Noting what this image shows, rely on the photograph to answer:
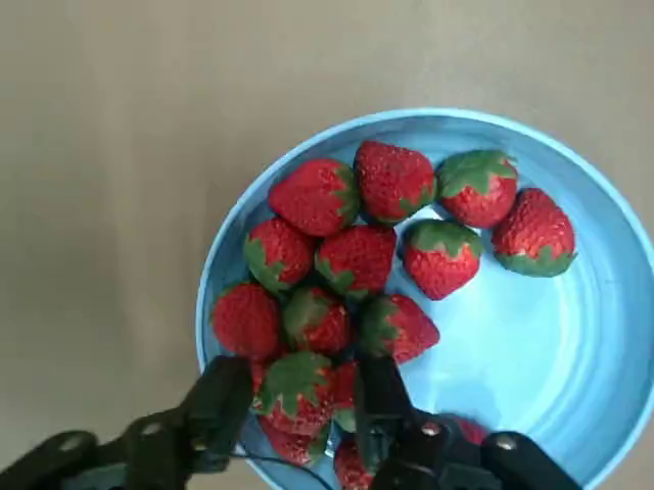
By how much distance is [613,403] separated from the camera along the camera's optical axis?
6.75 inches

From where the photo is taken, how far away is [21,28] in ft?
0.607

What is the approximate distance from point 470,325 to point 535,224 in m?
0.058

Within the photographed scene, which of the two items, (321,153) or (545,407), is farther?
(545,407)

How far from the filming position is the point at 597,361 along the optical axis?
0.177 metres

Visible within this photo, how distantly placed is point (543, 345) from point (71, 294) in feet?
0.786

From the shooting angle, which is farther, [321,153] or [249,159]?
[249,159]

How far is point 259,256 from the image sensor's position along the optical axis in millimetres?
162

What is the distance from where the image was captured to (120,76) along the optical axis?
185 millimetres

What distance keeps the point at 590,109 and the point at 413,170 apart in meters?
0.086

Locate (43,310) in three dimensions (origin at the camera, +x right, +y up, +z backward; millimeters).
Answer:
(-156, -33, -212)

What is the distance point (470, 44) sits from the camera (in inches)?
6.60

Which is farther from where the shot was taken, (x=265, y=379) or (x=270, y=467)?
(x=270, y=467)

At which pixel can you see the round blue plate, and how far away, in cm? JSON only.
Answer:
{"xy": [532, 348], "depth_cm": 18.4}

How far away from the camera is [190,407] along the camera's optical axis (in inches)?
4.19

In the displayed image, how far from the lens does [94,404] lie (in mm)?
221

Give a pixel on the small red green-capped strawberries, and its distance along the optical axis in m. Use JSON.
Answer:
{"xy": [357, 258], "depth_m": 0.158}

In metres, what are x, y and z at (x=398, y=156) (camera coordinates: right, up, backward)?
(0.027, 0.036, -0.155)

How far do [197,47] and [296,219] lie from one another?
0.312 feet
